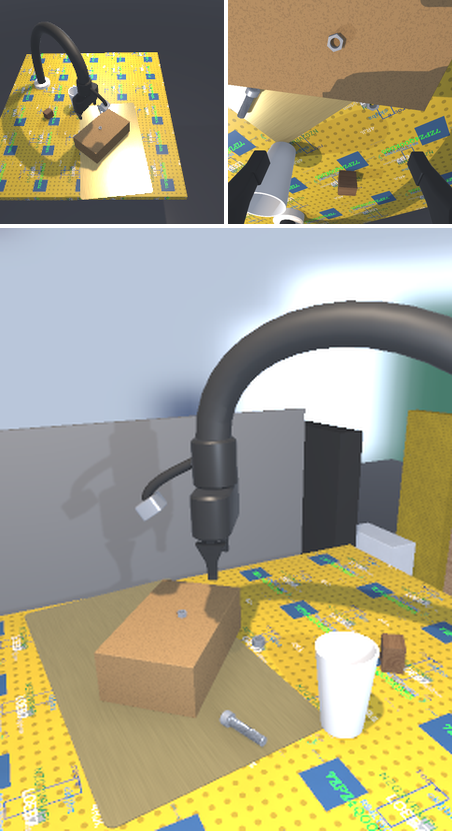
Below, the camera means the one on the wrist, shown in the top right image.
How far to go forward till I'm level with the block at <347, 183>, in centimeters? The block at <347, 183> is 13.3 centimeters ahead.
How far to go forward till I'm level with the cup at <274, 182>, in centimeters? The cup at <274, 182> is 7.2 centimeters ahead.
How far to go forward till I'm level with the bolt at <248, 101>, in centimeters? The bolt at <248, 101> is 14.7 centimeters ahead.
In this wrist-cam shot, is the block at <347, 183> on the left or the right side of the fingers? Right!
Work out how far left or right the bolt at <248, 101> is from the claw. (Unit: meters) About 0.143 meters to the left, I think.
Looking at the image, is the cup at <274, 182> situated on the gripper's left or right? Left!
